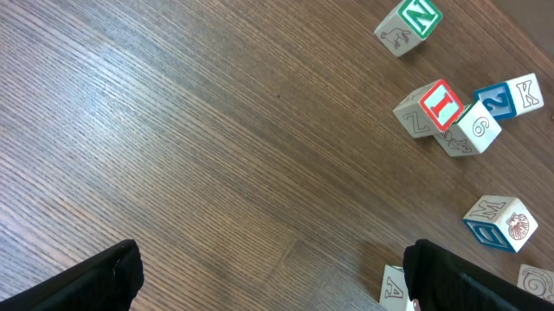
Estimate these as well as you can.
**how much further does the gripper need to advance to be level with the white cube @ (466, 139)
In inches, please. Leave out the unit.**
4.8

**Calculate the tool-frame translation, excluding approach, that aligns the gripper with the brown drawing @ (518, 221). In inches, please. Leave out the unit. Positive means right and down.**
7.1, 2.5

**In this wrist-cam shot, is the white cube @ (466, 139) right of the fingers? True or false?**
true

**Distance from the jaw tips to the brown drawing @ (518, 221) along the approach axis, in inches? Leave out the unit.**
3.8

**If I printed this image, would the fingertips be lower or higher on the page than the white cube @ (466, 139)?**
lower

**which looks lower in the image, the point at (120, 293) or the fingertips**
the point at (120, 293)

